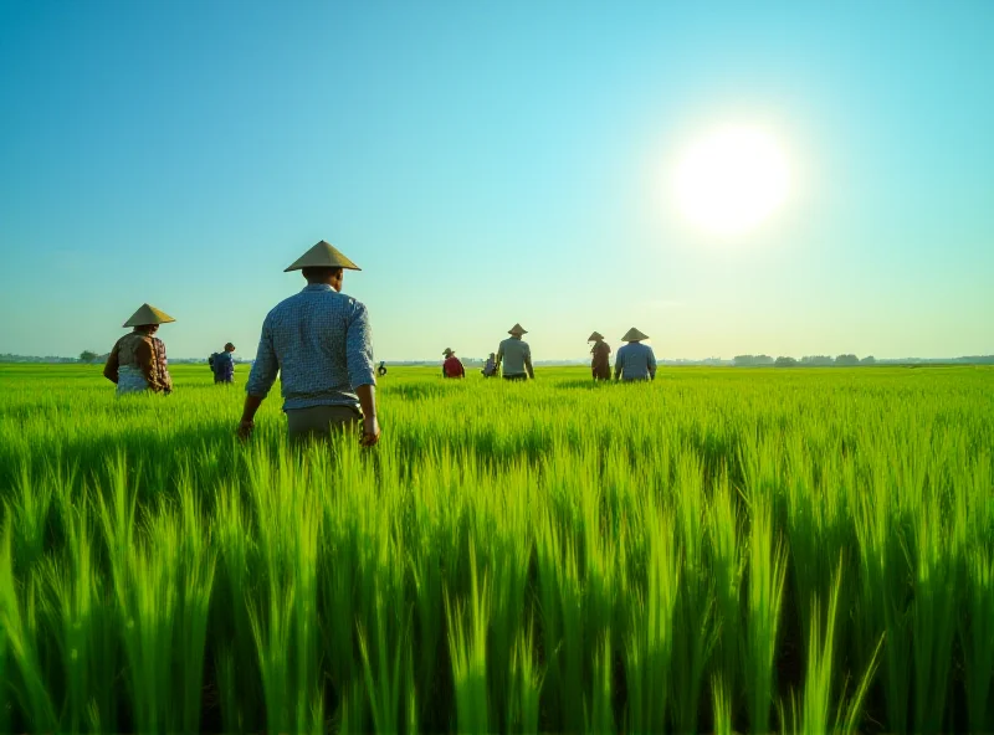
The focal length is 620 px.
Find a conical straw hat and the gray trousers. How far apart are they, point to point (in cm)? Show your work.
Conical straw hat: at (322, 258), depth ≈ 307.6 cm
Gray trousers: at (322, 422), depth ≈ 302.0 cm
Gap in the image plane ≈ 80.5 cm
Depth gap = 307.6 − 302.0 = 5.6 cm
Total distance = √(gap in the image plane² + depth gap²) = √(80.5² + 5.6²) = 80.7 cm
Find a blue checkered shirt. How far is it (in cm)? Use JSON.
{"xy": [314, 349], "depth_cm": 298.1}
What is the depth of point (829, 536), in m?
1.605
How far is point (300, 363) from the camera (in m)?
3.005
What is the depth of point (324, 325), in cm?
295.8
